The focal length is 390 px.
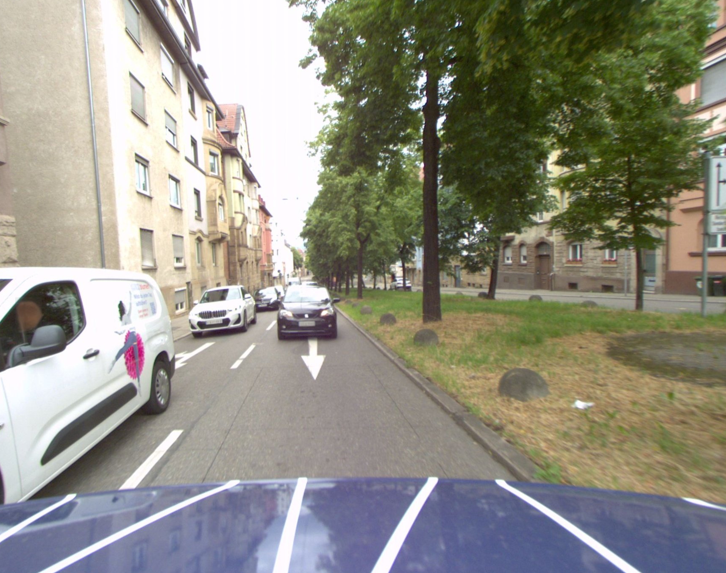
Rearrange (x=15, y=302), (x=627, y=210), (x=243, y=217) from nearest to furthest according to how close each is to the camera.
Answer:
1. (x=15, y=302)
2. (x=627, y=210)
3. (x=243, y=217)

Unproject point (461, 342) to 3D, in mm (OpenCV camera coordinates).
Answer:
(1890, 1124, 8199)

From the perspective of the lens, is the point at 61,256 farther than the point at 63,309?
Yes

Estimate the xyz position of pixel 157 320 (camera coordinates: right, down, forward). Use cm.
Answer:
(-272, 45, 469)

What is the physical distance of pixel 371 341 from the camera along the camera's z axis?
10059 millimetres

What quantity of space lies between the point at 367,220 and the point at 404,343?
1398cm

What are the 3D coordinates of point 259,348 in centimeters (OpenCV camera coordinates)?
(-272, 159, 956)

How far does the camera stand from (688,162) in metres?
9.94

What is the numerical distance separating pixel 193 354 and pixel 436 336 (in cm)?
608

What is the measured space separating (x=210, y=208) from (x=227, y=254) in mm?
10000

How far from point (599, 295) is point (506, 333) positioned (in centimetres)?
1825

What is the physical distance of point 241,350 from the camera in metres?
9.51

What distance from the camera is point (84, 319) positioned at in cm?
304

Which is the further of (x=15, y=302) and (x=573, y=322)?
(x=573, y=322)

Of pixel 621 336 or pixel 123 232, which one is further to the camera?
pixel 123 232

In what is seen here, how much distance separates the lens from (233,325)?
465 inches

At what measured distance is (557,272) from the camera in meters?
30.8

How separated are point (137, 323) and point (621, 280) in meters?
27.1

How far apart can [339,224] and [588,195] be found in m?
13.3

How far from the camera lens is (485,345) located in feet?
24.3

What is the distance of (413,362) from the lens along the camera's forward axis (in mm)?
6885

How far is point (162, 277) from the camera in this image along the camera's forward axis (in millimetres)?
16774

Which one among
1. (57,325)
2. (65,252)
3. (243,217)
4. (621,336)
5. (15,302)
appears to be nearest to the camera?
(15,302)
